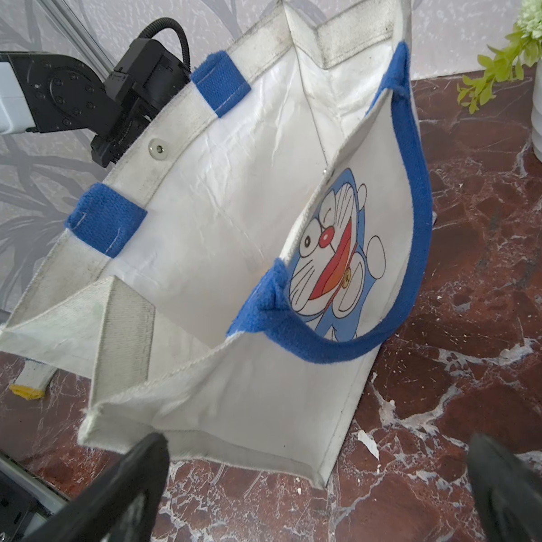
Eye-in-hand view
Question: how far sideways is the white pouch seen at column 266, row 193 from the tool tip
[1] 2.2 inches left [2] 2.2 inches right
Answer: 1

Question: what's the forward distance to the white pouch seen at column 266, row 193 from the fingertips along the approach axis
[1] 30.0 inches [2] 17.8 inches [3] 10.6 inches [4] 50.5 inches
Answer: 3

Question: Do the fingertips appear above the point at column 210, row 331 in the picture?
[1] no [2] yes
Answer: 1

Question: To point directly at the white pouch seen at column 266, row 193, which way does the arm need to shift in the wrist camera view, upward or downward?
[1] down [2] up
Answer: 2

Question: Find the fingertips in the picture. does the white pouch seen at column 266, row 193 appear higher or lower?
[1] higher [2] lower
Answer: 1

